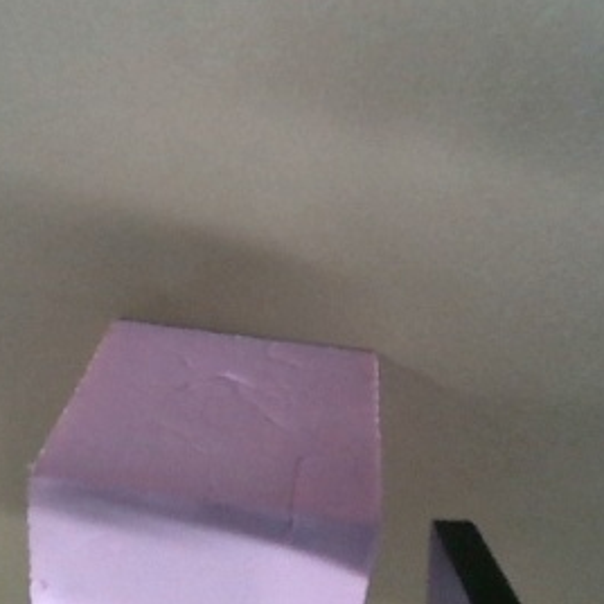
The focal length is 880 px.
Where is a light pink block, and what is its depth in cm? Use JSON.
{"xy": [206, 575], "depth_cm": 16.0}
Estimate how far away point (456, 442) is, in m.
0.211
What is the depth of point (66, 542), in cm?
16.1
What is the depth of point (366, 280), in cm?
19.8
